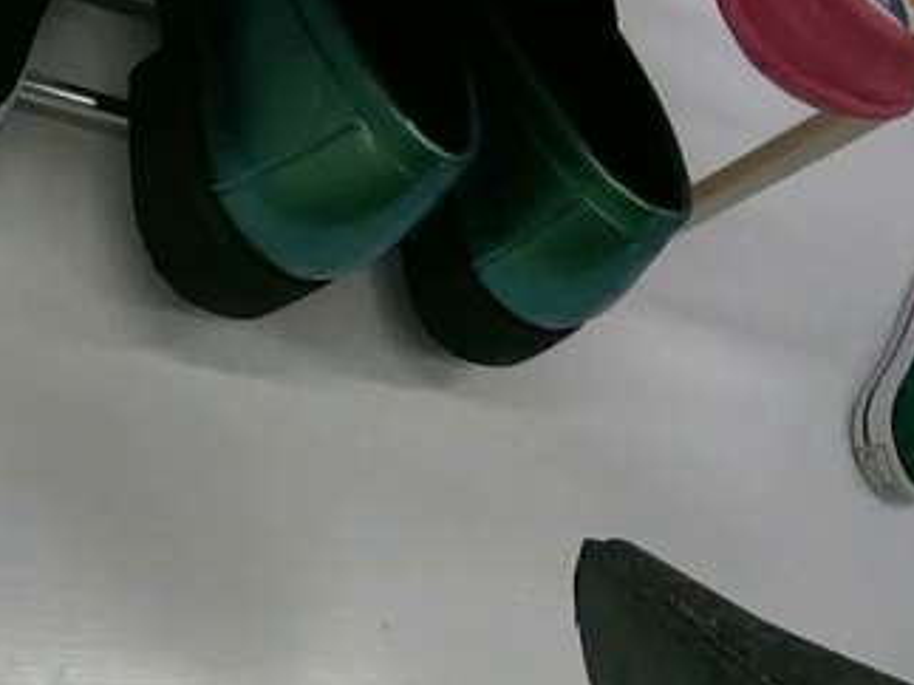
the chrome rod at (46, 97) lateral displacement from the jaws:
left 9.1 centimeters
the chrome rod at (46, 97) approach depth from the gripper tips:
26.7 centimeters
